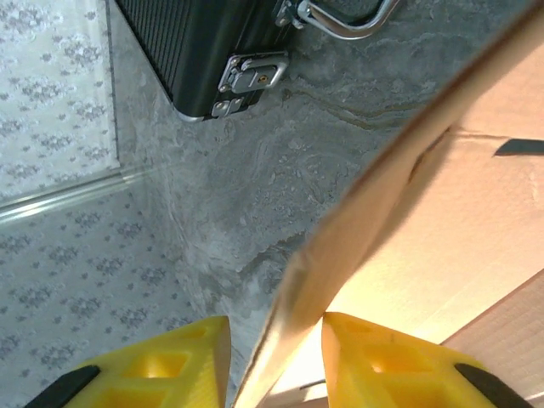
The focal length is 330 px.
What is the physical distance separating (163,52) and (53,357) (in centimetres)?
58.7

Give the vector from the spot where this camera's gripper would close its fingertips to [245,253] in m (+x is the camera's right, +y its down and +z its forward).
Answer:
(-0.031, 0.018, 0.265)

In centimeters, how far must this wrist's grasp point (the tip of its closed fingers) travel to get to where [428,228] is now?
7.7

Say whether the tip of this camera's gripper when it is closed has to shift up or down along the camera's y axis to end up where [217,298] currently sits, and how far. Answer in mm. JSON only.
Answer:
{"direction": "down", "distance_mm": 103}

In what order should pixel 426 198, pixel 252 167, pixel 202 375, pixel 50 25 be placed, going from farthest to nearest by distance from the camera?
pixel 50 25 → pixel 252 167 → pixel 426 198 → pixel 202 375

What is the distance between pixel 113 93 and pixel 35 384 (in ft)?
1.62

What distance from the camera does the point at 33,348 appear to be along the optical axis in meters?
0.55

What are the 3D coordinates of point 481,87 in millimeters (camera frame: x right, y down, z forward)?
(70, -39, 110)

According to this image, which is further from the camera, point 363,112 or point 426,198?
point 363,112

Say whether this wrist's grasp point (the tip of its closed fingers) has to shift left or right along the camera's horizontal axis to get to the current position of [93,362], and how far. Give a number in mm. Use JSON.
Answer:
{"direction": "left", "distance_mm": 37}

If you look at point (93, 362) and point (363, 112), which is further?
point (363, 112)

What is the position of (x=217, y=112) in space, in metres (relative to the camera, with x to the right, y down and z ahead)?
(-0.036, -0.059, 0.213)

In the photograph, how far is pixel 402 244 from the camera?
0.14 m

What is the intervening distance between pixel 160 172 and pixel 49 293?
33.9cm

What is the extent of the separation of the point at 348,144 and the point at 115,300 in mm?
599

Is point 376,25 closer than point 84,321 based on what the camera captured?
Yes

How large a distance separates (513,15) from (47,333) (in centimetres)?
71.9

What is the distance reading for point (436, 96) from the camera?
143 millimetres

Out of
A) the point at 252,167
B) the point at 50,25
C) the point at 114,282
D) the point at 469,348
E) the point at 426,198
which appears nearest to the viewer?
the point at 426,198

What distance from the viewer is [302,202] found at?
0.813ft

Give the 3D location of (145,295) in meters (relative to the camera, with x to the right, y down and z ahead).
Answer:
(-0.252, 0.180, 0.654)

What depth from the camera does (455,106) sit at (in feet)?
0.38

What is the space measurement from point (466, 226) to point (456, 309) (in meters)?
0.05

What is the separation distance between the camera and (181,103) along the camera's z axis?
0.652 ft

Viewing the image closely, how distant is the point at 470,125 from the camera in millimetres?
113

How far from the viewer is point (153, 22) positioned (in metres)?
0.19

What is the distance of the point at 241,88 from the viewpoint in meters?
0.19
